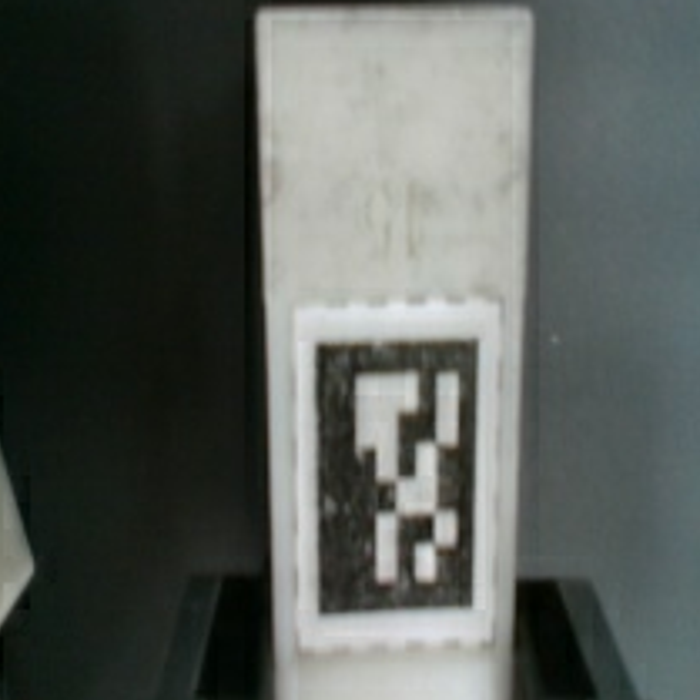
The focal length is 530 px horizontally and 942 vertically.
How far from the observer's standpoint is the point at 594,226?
96 mm

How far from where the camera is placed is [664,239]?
0.317 feet

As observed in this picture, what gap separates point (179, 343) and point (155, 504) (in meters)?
0.02

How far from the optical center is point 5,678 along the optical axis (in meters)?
0.10

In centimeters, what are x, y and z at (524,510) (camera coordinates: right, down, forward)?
(3.3, 1.7, 10.2)

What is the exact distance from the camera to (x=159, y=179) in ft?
0.30

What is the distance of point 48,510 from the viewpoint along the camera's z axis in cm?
9.7

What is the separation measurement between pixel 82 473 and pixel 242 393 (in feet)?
0.10

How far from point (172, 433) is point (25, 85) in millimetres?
40

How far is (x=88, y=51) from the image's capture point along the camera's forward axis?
0.287 ft

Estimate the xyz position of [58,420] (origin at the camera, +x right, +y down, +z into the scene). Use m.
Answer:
(-0.052, 0.007, 0.095)

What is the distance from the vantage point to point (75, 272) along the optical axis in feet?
0.30

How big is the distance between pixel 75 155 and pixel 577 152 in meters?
0.09

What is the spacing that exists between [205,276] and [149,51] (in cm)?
2.3

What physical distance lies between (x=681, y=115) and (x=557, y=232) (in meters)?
0.02

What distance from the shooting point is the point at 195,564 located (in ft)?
0.33

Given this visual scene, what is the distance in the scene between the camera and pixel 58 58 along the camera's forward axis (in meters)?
0.09

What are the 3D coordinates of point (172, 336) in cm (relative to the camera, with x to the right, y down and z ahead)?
(-3.1, -0.1, 9.4)
